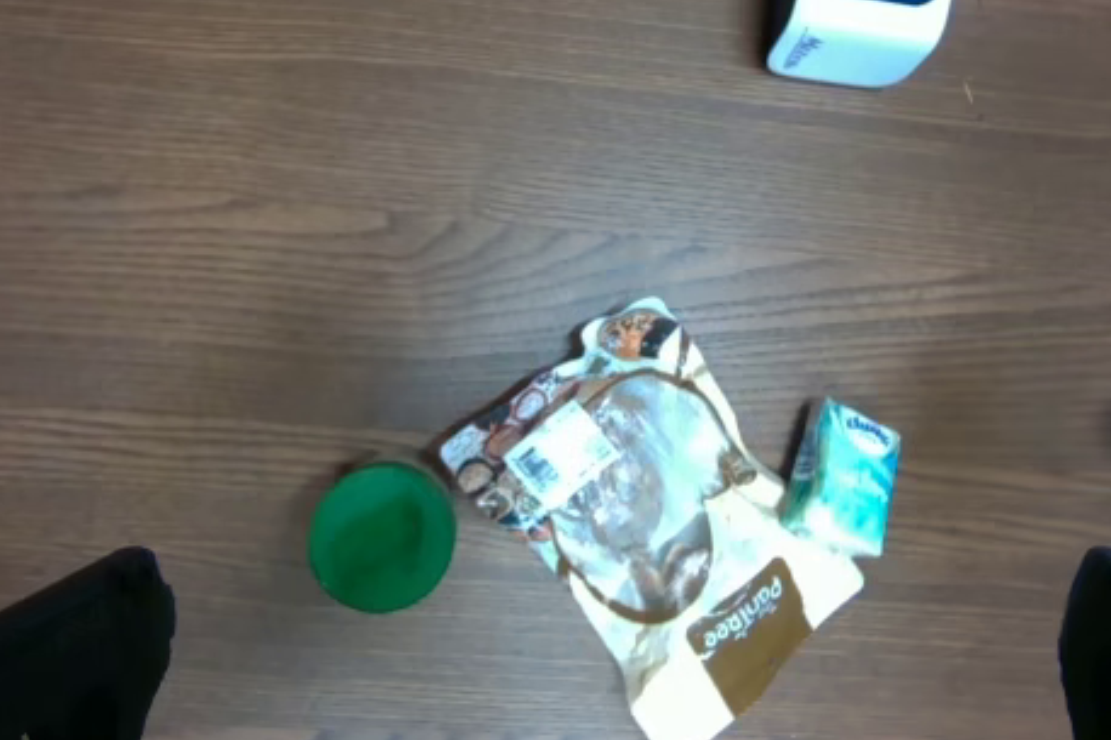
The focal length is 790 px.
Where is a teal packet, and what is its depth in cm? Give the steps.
Pixel: (850, 450)
Edge pixels: (827, 545), (863, 417)
Apparent size = √((863 − 827)² + (545 − 417)²) = 133 px
Actual size ≈ 7.4 cm
Distance = focal length × actual size / apparent size = 790 × 7.4 / 133 = 44.0 cm
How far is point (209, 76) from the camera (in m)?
0.445
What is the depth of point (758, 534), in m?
0.440
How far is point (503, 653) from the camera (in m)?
0.438
